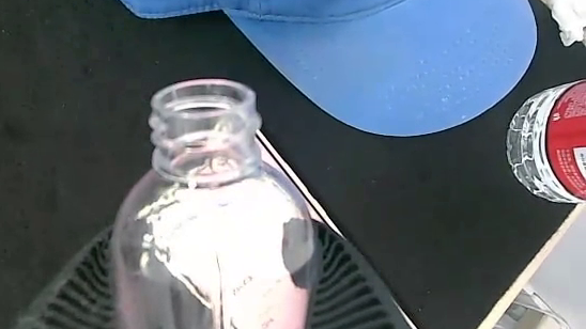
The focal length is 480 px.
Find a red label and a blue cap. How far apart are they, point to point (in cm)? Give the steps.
Red label: pixel (566, 132), depth ≈ 25.0 cm
Blue cap: pixel (395, 15), depth ≈ 26.5 cm
Difference across the image ≈ 10.6 cm
Depth difference = 26.5 - 25.0 = 1.5 cm
Distance = √(difference across the image² + depth difference²) = √(10.6² + 1.5²) = 10.7 cm
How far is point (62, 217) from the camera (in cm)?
23.9
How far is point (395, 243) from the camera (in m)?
0.266
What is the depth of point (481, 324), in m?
0.271
